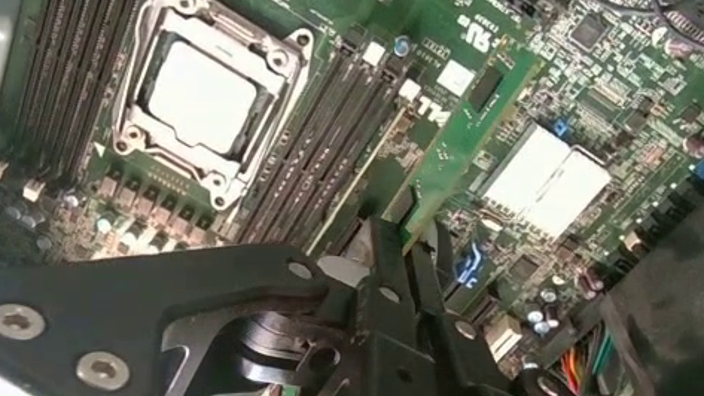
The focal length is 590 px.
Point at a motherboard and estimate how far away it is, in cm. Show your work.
Pixel: (231, 90)
Endpoints: (13, 45), (699, 187)
Span in pixels = √((699 - 13)² + (187 - 45)²) = 701 px
Physical span ≈ 33.0 cm
Depth = focal length · physical span / span in pixels = 590 · 33.0 / 701 = 27.8 cm
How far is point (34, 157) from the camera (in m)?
0.306
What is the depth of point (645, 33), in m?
0.246
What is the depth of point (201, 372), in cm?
10.7
